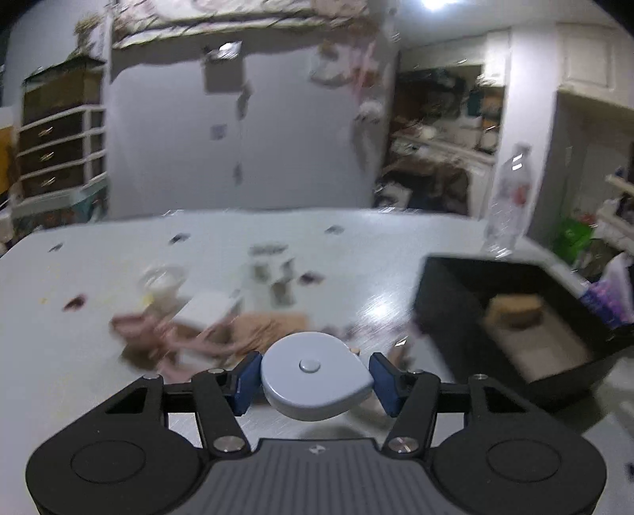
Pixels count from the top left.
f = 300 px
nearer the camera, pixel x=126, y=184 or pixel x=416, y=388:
pixel x=416, y=388
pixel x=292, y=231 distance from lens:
48 centimetres
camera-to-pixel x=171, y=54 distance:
72 centimetres
